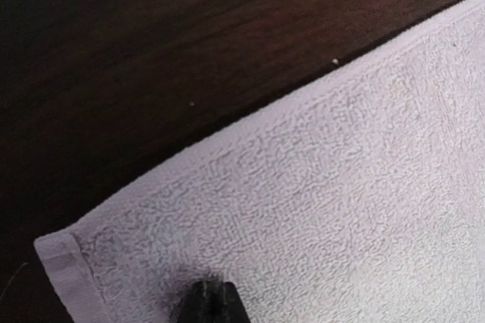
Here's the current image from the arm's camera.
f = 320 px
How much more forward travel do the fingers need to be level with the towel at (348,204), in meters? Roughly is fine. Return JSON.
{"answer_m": 0.02}
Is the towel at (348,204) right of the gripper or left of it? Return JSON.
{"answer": "right"}
